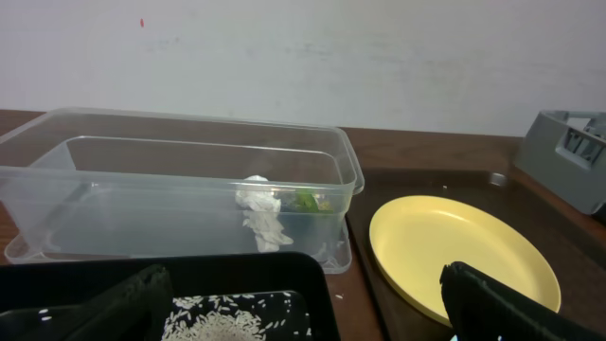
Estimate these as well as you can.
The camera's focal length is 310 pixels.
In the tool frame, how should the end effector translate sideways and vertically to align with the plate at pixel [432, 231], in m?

0.151 m right, then 0.154 m down

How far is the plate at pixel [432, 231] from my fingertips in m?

approximately 0.313 m

